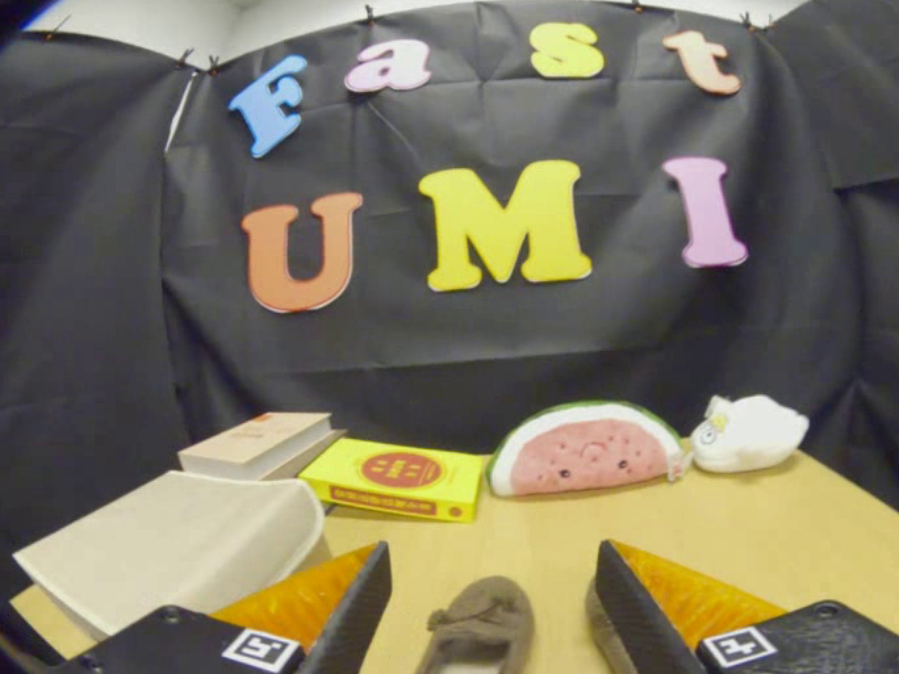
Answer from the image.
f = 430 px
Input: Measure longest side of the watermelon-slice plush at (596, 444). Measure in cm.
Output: Approximately 27.9 centimeters
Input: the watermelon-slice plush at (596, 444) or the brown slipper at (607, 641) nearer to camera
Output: The brown slipper
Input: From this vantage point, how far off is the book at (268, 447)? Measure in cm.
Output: Approximately 57.3 centimeters
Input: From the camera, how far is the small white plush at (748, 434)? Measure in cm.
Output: Approximately 56.3 centimeters
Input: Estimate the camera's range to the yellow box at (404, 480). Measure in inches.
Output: Approximately 22.4 inches
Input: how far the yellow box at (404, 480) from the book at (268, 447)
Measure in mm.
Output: Approximately 228 millimeters
